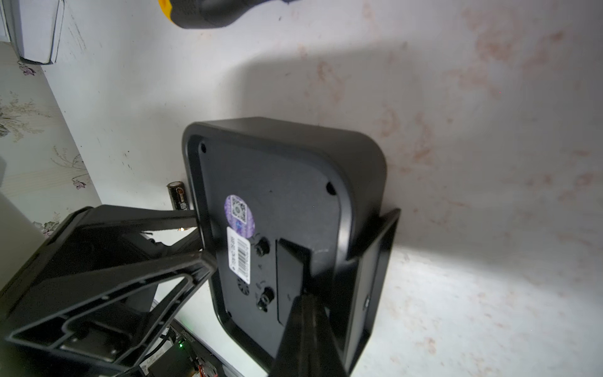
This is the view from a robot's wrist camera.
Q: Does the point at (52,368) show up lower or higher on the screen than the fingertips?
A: Lower.
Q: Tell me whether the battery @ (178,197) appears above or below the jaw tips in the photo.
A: Above.
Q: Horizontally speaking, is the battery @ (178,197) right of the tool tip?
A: no
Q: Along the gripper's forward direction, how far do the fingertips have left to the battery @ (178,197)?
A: 11.7 centimetres.
